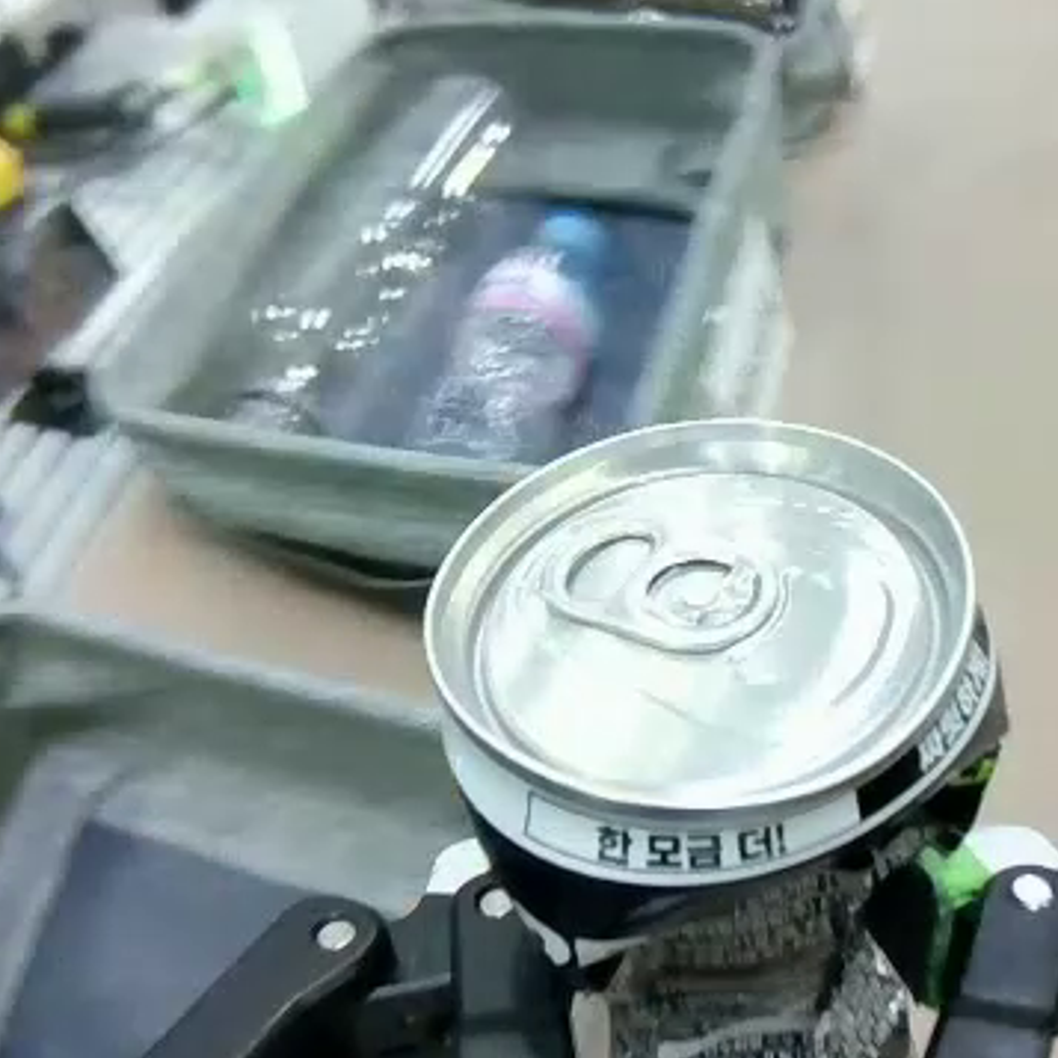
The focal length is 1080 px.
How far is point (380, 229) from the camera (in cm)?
44.8
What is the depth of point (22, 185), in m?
0.78
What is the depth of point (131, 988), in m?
0.30
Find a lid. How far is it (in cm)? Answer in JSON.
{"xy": [709, 617], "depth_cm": 9.9}
